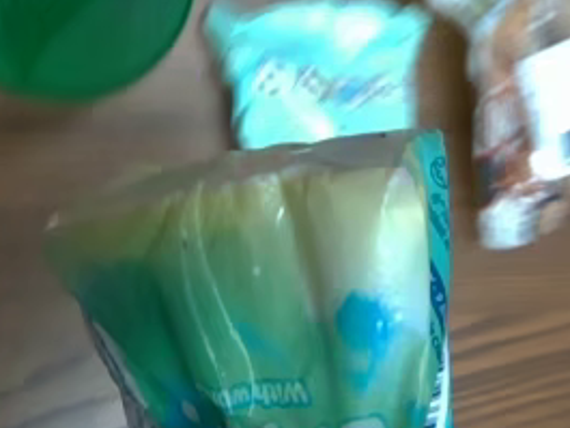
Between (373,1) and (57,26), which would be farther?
(373,1)

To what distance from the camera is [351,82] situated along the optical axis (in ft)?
0.814

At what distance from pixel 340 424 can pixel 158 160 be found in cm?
19.5

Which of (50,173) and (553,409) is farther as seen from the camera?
(553,409)

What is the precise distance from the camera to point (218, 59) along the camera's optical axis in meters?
0.256

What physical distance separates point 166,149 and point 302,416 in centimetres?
19.3

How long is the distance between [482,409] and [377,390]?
10.28 inches

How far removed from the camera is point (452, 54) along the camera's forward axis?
276mm

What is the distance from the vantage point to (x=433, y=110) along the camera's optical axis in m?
0.279

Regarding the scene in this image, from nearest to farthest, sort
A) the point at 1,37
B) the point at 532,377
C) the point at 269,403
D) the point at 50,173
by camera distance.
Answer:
the point at 269,403 → the point at 1,37 → the point at 50,173 → the point at 532,377

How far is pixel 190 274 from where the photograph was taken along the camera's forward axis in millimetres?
80

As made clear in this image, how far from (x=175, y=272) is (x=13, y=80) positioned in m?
0.101

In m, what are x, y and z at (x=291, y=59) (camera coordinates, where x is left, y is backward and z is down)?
(-0.002, -0.244, -0.054)

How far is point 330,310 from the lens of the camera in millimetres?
76

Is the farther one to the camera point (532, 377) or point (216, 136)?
point (532, 377)

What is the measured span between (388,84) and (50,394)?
172 millimetres

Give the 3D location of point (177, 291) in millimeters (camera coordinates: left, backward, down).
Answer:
(12, -81, 9)

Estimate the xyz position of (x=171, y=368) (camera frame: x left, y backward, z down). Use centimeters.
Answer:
(1.4, -8.6, 1.9)

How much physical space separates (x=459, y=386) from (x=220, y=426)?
0.247 metres

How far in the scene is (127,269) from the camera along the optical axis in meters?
0.085

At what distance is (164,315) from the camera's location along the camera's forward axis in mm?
83

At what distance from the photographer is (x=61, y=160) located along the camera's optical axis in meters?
0.250

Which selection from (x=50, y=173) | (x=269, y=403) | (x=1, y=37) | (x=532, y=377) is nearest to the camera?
(x=269, y=403)
